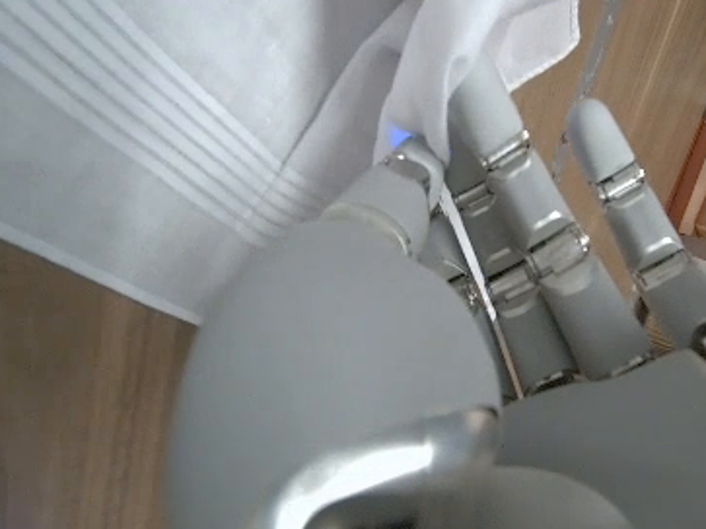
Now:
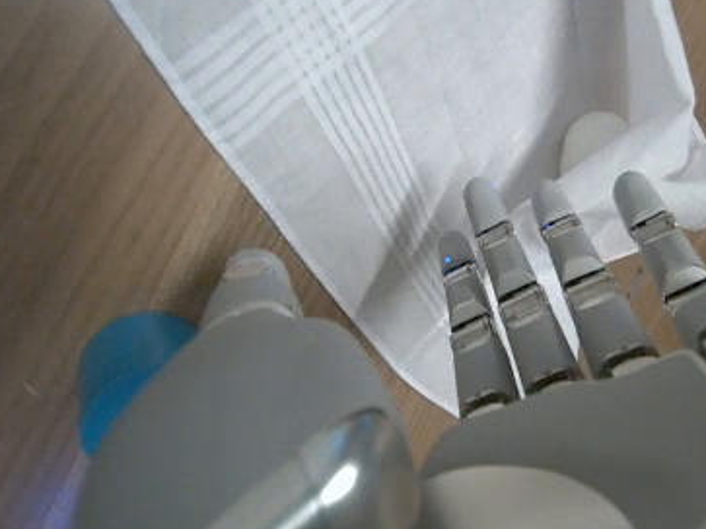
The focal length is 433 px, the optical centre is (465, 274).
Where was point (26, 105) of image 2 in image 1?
out of view
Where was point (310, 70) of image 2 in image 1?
out of view
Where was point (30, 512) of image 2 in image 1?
out of view
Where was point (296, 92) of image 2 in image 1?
out of view
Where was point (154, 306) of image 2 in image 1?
out of view
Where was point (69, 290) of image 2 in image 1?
out of view
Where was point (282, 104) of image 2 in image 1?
out of view
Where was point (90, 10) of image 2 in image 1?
out of view
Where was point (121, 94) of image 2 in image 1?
out of view
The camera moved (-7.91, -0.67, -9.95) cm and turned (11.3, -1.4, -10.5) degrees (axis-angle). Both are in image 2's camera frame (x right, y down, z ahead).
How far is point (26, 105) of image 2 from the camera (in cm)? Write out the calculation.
In image 1: out of view, so can't triangulate
Depth by eye ~ 12.2 cm
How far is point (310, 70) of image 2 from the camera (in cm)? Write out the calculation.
In image 1: out of view, so can't triangulate
Depth by eye ~ 16.7 cm
